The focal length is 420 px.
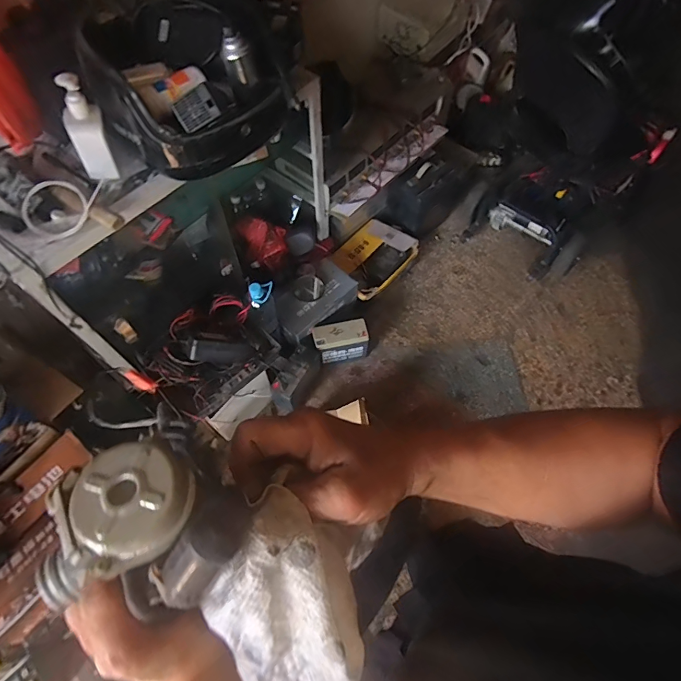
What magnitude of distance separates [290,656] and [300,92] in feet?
3.656

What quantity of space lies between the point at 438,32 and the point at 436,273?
830 millimetres

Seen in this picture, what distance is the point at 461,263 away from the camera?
1632mm

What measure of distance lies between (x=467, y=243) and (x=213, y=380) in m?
1.124

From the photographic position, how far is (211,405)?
1046mm

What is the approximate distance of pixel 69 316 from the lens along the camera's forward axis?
32.47 inches

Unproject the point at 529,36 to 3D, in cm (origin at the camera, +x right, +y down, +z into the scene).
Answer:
(50.5, -81.3, 112.2)

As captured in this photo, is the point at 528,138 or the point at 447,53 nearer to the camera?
the point at 528,138

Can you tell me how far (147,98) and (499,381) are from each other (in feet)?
4.086

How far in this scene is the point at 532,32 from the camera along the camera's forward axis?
1101 mm

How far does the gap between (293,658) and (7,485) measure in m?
0.910

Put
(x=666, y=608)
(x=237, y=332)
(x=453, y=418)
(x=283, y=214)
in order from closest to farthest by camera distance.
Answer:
(x=666, y=608) → (x=237, y=332) → (x=453, y=418) → (x=283, y=214)

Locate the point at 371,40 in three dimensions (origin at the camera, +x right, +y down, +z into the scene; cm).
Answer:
(11.3, -108.9, 152.2)

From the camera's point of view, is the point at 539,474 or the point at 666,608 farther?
the point at 539,474

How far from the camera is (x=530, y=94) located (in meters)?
1.230

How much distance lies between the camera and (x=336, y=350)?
137.1 cm

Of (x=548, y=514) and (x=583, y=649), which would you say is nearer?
(x=583, y=649)

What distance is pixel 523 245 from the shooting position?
65.46 inches

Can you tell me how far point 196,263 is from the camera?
119.4 cm

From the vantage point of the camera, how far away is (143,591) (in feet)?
0.710

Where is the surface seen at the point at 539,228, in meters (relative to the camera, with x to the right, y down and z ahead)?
(0.707, -0.397, 1.488)

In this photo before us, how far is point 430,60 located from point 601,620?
5.733 ft

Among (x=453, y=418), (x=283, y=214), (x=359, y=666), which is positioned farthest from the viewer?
(x=283, y=214)
